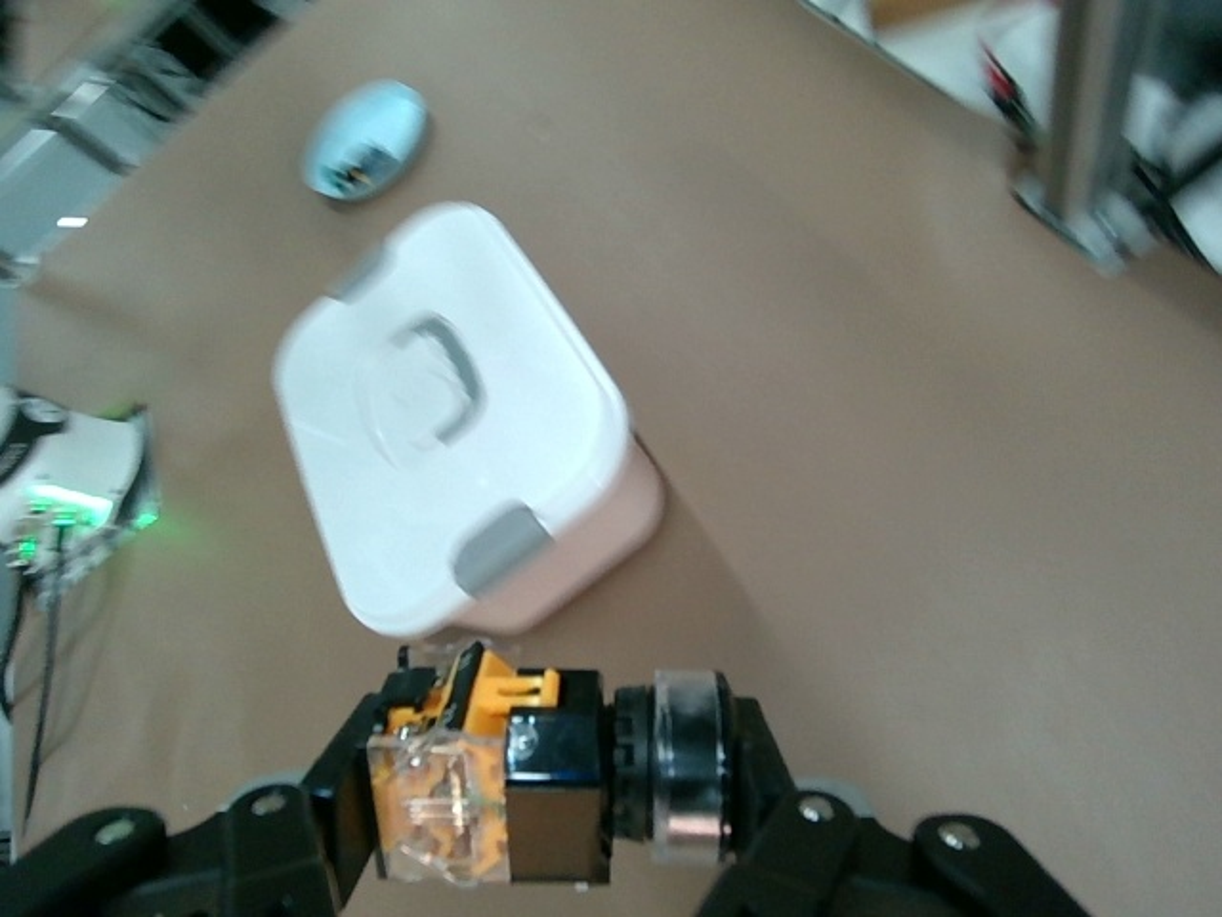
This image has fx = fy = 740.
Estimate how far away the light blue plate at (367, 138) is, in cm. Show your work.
Actual size ≈ 16.8 cm
Edges: (337, 199), (395, 83)
Size in the image = √((395 - 337)² + (199 - 83)²) = 130 px
Distance from the camera = focal length · actual size / size in the image = 740 · 16.8 / 130 = 95.6 cm
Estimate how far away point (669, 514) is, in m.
0.605
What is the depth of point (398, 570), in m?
0.475
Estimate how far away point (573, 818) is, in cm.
12.9
